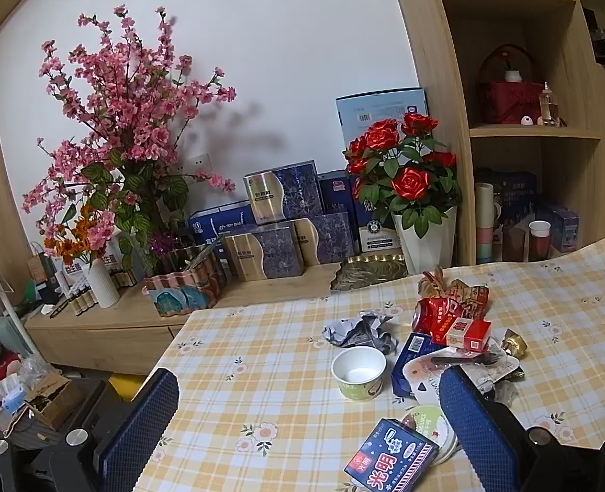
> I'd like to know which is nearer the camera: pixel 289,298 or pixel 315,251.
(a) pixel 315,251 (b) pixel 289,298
(b) pixel 289,298
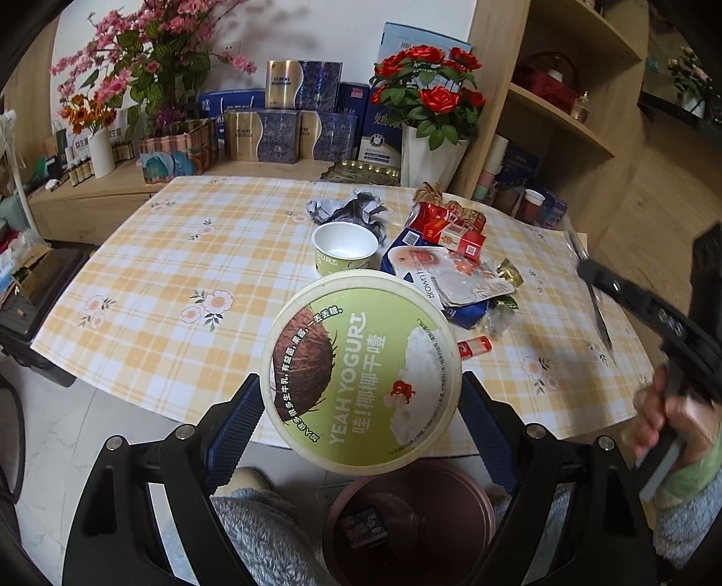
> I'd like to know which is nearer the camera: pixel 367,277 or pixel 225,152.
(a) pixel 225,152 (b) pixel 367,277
(b) pixel 367,277
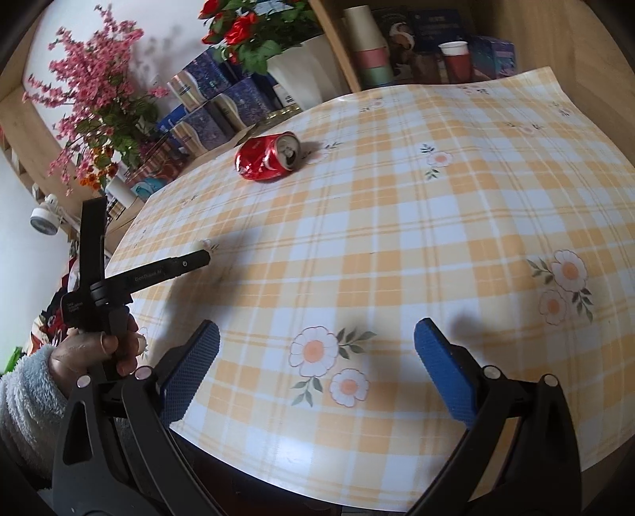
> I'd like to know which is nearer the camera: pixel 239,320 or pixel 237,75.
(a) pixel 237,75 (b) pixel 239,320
(b) pixel 239,320
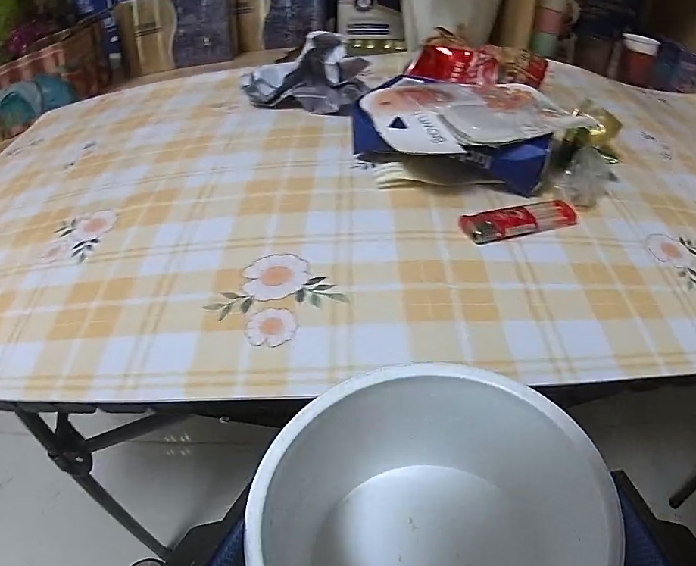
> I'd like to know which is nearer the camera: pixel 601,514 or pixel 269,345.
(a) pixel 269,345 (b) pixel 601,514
(b) pixel 601,514
